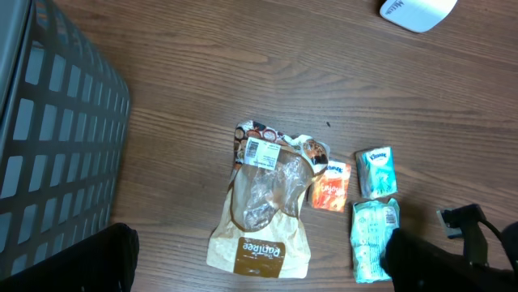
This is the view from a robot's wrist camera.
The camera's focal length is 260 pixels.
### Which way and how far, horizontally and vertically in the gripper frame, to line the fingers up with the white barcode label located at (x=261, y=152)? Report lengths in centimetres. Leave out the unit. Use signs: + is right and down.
0.2, 10.2

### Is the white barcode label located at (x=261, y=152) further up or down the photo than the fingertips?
Up

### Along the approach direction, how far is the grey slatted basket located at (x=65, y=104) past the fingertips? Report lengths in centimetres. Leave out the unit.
13.2

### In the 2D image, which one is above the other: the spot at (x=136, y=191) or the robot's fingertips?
The spot at (x=136, y=191)

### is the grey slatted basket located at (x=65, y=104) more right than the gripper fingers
No

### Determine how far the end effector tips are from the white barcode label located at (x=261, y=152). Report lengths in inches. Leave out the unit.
11.2

